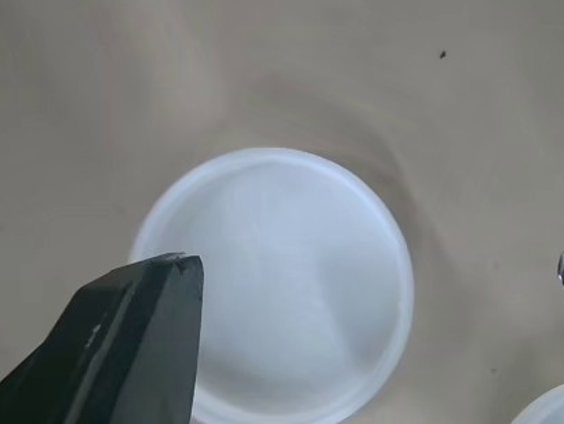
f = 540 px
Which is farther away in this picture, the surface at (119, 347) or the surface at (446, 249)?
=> Looks like the surface at (446, 249).
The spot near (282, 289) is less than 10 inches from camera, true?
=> yes
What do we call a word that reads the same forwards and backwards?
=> A word that reads the same in both directions is called a palindrome.
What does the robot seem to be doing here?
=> It seems to be positioned over a round white object, perhaps to pick it up or put something in it, but the exact task isn't clear.
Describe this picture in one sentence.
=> A dark gripper finger reaches in from the lower left over a round white dish-like object on a plain beige-grey surface, with part of another white object at the lower right edge.
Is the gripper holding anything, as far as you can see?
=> Nothing that can be seen.
